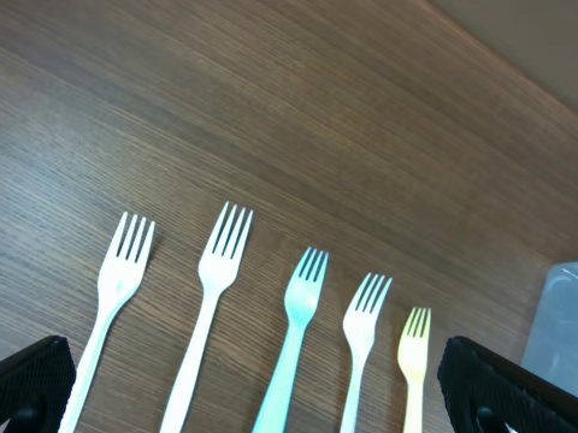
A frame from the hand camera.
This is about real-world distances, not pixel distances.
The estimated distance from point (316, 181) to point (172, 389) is 18.5 centimetres.
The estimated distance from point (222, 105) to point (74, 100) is 10.7 centimetres.
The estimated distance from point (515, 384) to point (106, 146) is 27.1 centimetres.
